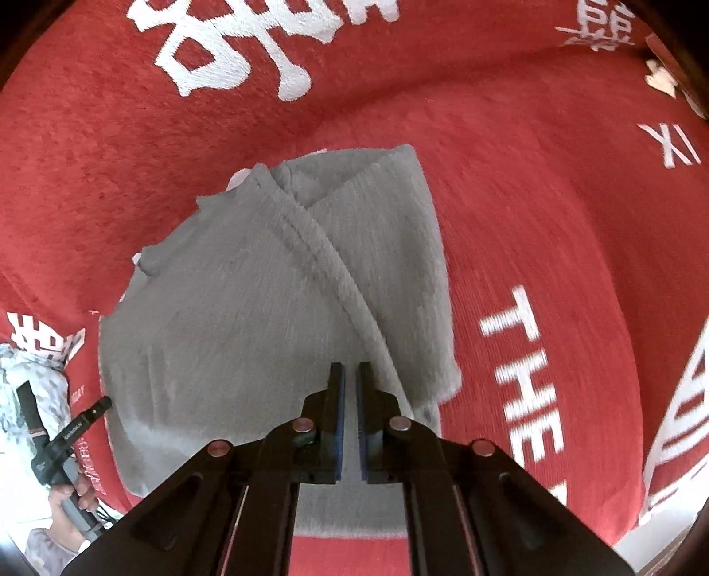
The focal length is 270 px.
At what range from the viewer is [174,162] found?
0.554 ft

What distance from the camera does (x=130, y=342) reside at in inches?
9.07

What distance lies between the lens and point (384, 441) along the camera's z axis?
0.254 ft

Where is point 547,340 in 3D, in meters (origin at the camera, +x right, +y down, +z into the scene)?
(0.103, 0.022, 0.114)

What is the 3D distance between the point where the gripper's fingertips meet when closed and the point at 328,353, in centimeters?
2.0

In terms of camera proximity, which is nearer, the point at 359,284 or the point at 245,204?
the point at 359,284

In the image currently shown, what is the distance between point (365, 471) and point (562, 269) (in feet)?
0.462

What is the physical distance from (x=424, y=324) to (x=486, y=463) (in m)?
0.076

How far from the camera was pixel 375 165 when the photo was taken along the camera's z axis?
0.513 feet

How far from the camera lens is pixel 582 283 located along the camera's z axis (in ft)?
0.367

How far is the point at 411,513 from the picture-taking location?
0.049 meters

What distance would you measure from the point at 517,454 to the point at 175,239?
335 mm

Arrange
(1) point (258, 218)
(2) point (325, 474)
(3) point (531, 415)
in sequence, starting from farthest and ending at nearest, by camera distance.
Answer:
(1) point (258, 218) → (3) point (531, 415) → (2) point (325, 474)

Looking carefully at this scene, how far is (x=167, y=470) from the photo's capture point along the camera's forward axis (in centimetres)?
17.6

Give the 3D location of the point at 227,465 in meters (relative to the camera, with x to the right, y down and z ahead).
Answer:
(-0.035, 0.049, 0.062)

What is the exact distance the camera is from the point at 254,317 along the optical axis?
169 millimetres

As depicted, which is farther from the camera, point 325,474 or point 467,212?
point 467,212

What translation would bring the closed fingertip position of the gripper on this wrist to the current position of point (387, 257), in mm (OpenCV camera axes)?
(19, -58, 15)

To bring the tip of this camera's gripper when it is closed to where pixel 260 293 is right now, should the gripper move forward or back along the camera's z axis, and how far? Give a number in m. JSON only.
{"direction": "forward", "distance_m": 0.042}

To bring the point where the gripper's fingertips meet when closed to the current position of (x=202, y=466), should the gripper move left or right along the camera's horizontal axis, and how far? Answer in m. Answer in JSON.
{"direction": "left", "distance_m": 0.044}

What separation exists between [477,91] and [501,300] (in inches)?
6.44

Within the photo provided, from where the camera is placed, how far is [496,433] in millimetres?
112

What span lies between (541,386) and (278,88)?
24.3cm

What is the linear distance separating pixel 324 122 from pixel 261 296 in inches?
5.62

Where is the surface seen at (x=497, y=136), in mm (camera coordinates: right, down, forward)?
(100, -109, 141)

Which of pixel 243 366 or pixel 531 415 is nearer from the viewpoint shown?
pixel 531 415

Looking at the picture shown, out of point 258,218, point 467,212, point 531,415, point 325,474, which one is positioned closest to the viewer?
point 325,474
